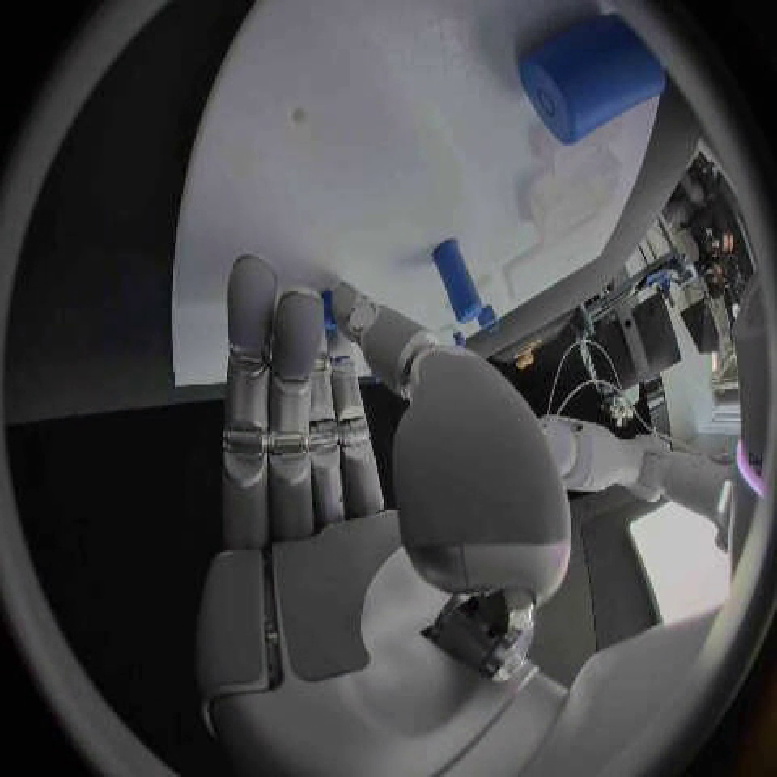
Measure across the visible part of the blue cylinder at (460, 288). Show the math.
Actual size ≈ 4.0 cm
Opposite edges: (442, 243), (472, 318)
Size in the image = √((472 − 442)² + (318 − 243)²) = 81 px
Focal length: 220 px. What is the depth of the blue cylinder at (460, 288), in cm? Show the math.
Distance from the camera = focal length × actual size / size in the image = 220 × 4.0 / 81 = 10.9 cm
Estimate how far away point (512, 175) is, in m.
0.087
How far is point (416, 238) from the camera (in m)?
0.112
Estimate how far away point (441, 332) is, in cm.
28.1
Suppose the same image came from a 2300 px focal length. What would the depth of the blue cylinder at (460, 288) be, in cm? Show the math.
Distance from the camera = focal length × actual size / size in the image = 2300 × 4.0 / 81 = 113.6 cm
